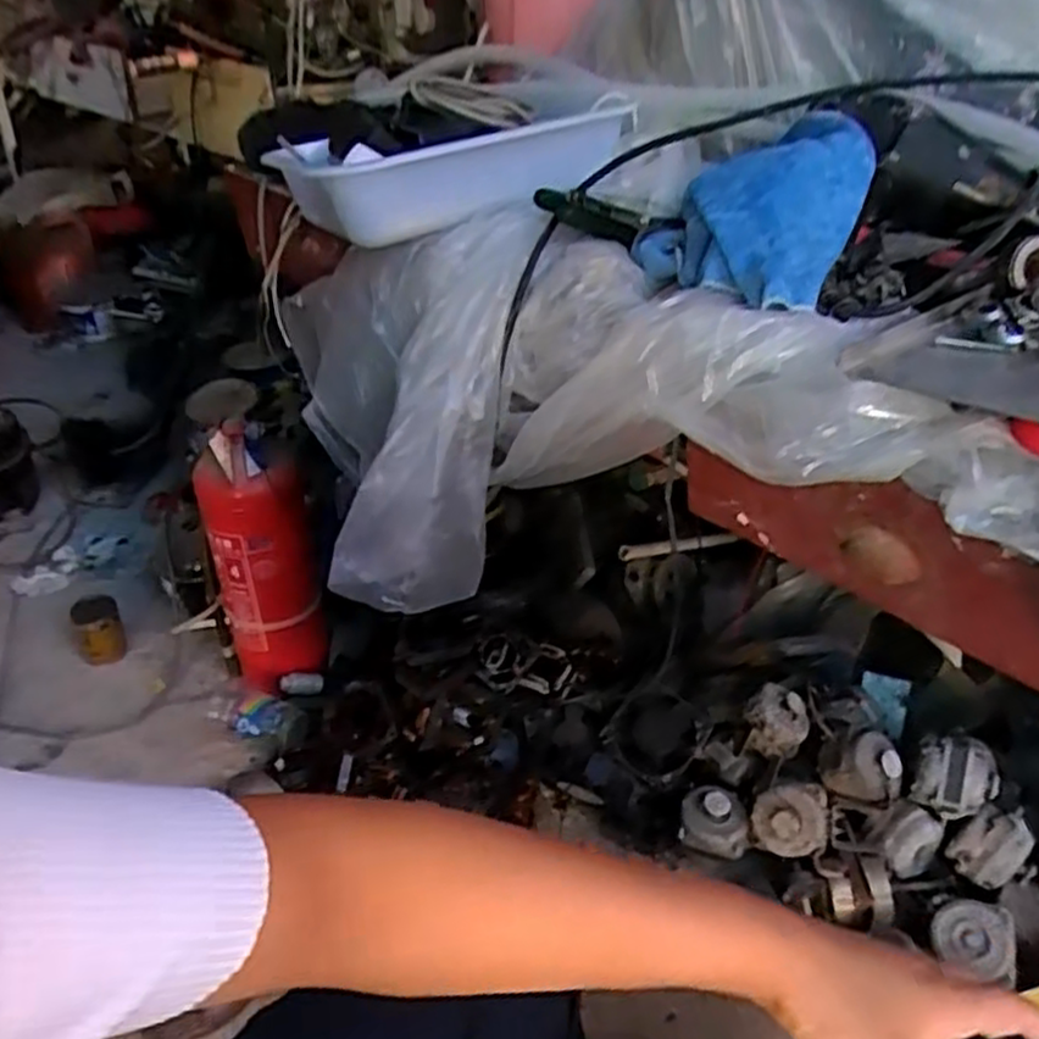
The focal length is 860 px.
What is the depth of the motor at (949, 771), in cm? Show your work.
Edge pixels: (911, 786), (1000, 786)
Actual size: about 10.2 cm
Size in pixels = 1000 - 911 = 89 px
Distance from the camera = focal length * actual size / size in pixels = 860 * 10.2 / 89 = 98.6 cm
